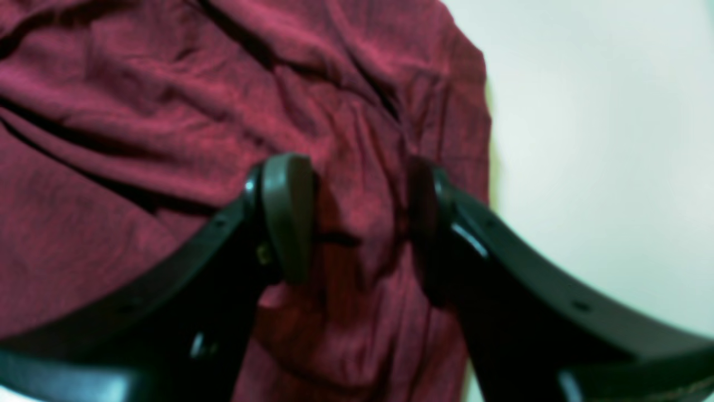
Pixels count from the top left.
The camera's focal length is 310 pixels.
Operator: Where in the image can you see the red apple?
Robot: This image doesn't seem to have a red apple in it.
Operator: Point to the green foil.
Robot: I don't see any green foil in this image.
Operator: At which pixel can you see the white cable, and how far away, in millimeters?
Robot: I can't see the white cable here.
Operator: depth from camera for the spot at pixel 608,187
Report lengths in millimeters.
Robot: The spot at pixel 608,187 lies at roughly 135 millimeters from the camera.
